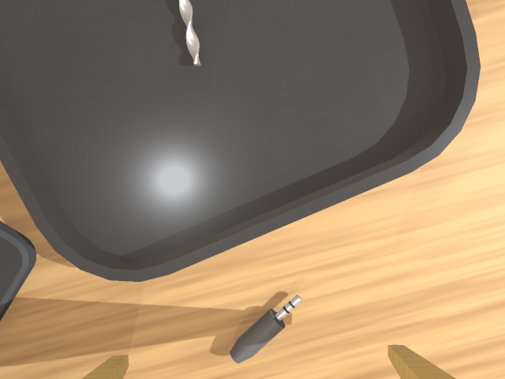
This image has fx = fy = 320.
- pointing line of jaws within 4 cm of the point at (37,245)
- No
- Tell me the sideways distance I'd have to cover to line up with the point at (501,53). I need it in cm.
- Right: 10.3 cm
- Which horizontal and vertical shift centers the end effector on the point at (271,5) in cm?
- Right: 0.6 cm; up: 13.6 cm
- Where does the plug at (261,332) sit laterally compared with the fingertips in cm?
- Right: 0.2 cm
